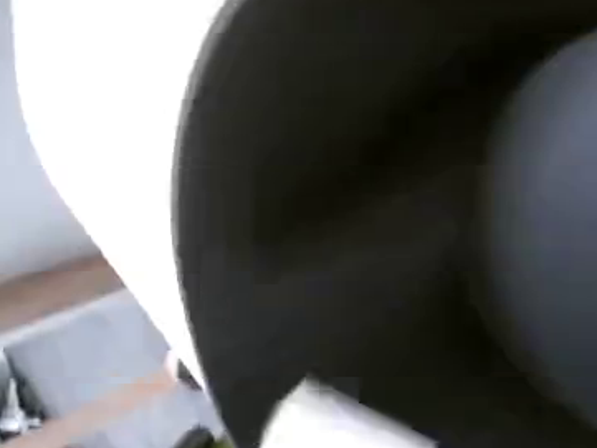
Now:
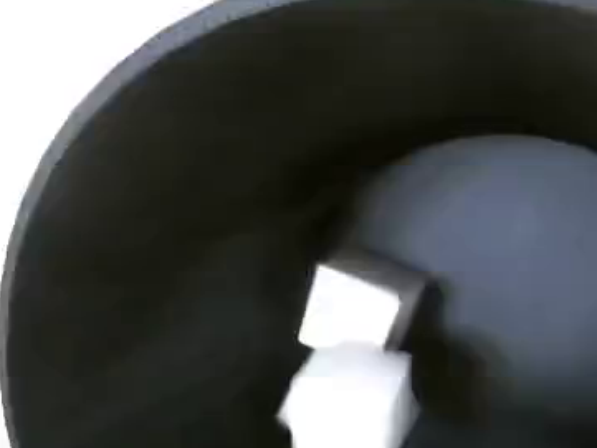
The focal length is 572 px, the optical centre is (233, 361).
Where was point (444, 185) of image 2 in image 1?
[584, 77]
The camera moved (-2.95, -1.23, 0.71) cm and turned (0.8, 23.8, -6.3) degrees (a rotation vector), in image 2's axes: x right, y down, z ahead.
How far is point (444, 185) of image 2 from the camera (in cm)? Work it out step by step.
Same point in image 1: (584, 77)
Lens distortion: small
Without the rotation = (584, 77) rotated by (-0.8, -23.8, 6.3) degrees = (333, 150)
Disparity in x = 333 - 444 = -111 px
Pixels from centre = 333 - 233 = 100 px
Depth = (focal length × move right - pixels from centre × move ahead) / disparity = (572 × (-2.95) - 100 × 0.71) / (-111) = (-1687.4 - 71) / (-111) = -1758.4 / (-111) = 15.8 cm
